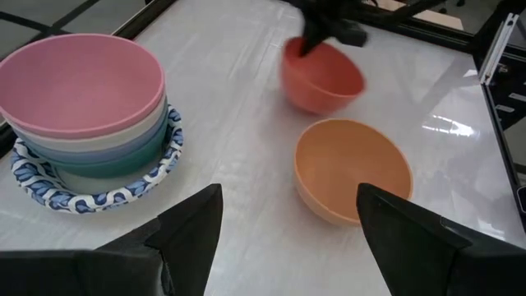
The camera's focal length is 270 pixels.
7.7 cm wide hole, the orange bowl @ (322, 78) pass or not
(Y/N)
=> N
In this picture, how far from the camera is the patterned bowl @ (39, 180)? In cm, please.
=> 28.9
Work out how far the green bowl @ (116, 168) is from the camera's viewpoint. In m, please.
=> 0.298
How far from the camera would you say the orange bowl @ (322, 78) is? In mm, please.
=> 466
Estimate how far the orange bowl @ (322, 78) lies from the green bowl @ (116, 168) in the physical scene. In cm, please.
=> 34.9
